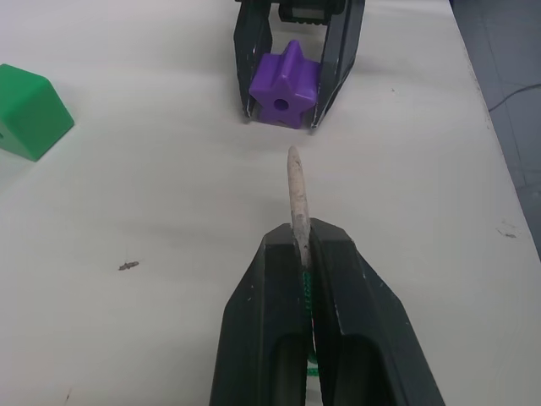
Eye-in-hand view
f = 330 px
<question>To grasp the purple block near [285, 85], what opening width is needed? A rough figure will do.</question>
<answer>around 3 centimetres</answer>
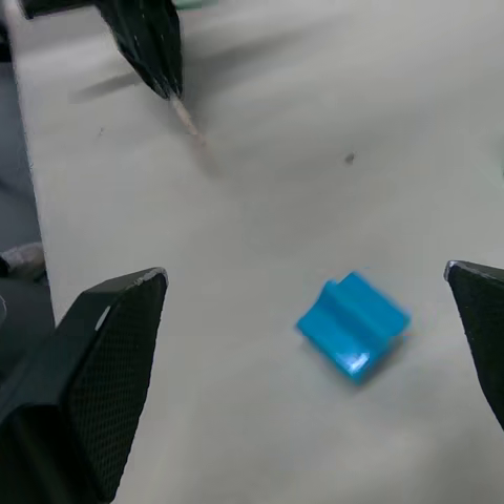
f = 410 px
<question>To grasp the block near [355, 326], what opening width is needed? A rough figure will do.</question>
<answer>around 3 centimetres</answer>
